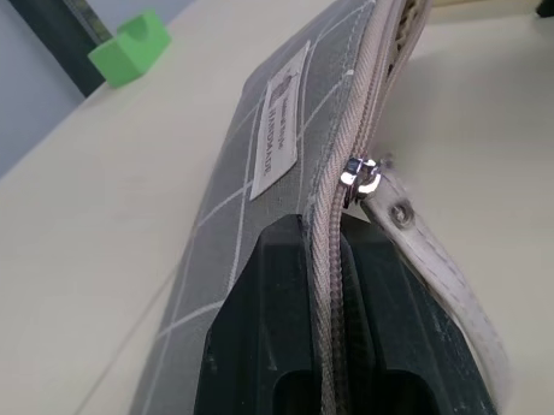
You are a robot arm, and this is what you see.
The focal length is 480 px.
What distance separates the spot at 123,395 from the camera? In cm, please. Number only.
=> 18.6
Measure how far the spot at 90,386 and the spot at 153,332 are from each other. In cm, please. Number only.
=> 3.3
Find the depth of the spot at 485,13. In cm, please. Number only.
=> 25.8
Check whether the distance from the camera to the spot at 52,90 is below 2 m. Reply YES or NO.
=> YES.
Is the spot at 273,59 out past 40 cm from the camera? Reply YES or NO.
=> NO.
